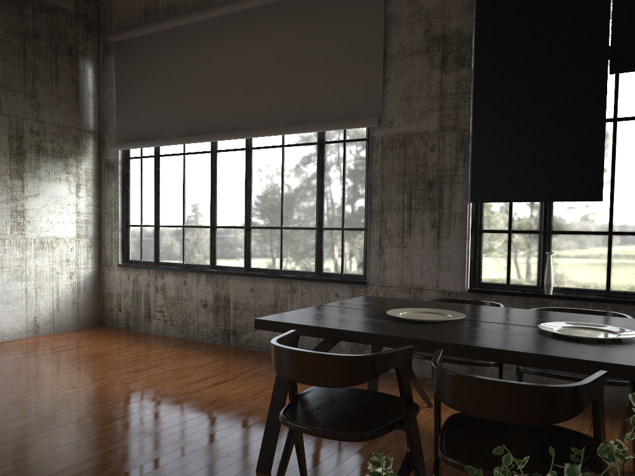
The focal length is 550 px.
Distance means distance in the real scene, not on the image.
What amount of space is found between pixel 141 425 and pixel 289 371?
218 cm

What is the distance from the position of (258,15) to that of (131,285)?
14.1 feet

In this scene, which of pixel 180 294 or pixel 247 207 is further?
pixel 180 294

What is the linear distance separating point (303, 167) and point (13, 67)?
4229 millimetres

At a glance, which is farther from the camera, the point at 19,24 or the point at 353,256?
the point at 19,24

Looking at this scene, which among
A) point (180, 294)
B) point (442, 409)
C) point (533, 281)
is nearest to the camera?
point (442, 409)

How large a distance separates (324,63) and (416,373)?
3.70 meters

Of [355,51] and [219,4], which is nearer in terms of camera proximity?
[355,51]

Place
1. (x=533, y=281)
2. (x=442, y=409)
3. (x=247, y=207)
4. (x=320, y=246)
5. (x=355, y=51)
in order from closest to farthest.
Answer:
(x=442, y=409) < (x=533, y=281) < (x=355, y=51) < (x=320, y=246) < (x=247, y=207)

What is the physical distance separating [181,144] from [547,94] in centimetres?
492

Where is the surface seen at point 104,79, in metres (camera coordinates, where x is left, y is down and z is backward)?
(3.32, -2.75, -8.55)

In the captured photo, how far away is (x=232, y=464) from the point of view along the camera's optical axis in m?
3.69

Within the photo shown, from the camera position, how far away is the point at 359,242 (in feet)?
21.1

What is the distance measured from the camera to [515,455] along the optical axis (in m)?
2.49

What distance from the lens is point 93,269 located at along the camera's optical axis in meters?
8.59

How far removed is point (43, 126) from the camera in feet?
25.6

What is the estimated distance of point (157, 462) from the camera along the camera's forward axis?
12.1 feet

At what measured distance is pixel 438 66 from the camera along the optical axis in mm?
5766

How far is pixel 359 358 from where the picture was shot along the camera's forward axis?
2.62m

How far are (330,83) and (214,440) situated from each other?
13.8ft

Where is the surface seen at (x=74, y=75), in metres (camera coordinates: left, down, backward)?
(3.62, -2.69, -8.18)

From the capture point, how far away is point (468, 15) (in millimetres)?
5587

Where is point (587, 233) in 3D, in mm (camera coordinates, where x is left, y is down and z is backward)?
(-2538, -205, -5165)
